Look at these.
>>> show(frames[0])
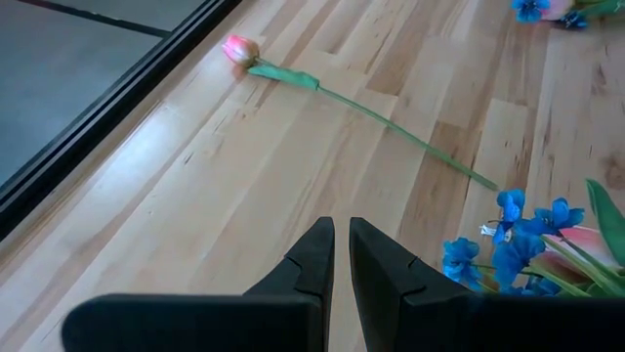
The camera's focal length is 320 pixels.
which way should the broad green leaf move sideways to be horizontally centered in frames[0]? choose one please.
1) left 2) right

1) left

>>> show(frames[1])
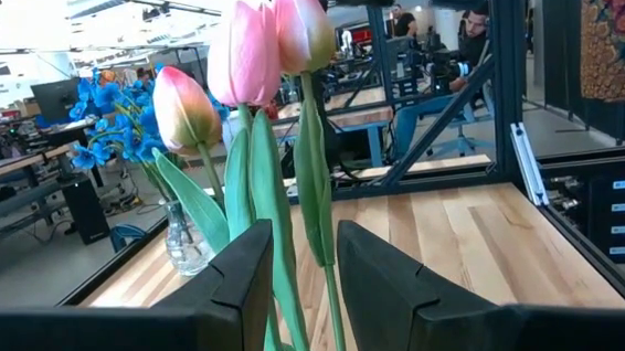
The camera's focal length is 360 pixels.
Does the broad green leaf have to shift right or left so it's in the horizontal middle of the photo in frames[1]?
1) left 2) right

2) right

